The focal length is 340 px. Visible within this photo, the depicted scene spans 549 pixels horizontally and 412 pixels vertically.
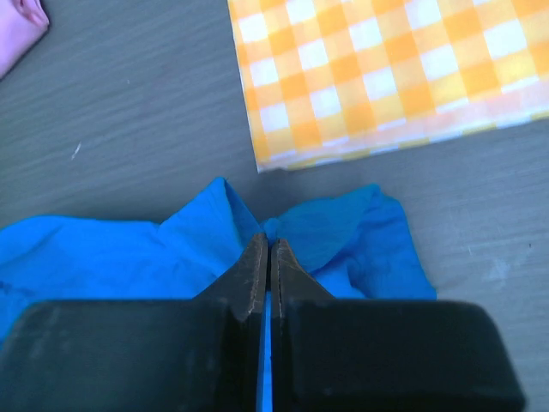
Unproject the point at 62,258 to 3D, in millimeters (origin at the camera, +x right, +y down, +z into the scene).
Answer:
(-247, 62, 385)

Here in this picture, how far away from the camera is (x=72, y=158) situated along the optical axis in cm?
42.6

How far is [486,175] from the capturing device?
28.6 centimetres

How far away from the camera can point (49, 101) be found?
44.2cm

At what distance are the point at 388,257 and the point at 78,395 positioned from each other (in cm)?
28.8

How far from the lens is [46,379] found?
1.17 inches

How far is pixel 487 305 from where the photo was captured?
0.283 m

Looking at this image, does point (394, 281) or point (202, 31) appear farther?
point (202, 31)

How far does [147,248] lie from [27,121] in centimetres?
27.4

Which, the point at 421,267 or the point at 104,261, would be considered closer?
the point at 421,267

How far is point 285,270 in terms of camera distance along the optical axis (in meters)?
0.100

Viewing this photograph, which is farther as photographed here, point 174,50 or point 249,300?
point 174,50

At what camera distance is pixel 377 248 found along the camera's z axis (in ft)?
0.967

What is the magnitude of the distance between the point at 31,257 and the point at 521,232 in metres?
0.508

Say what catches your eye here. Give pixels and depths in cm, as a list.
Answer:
- blue t-shirt (334, 232): 29.1 cm

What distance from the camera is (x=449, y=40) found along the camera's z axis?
294mm

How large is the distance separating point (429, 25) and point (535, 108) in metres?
0.115

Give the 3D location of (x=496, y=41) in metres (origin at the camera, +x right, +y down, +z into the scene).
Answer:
(0.187, -0.139, 0.282)
